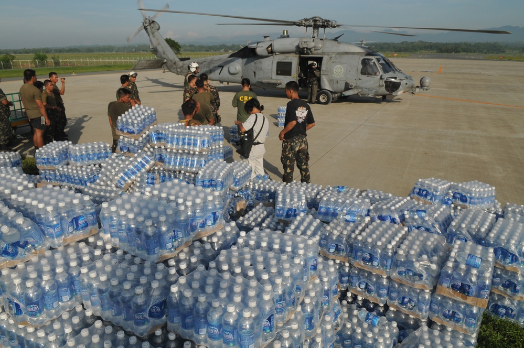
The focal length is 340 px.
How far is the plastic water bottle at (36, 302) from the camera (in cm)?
293.2
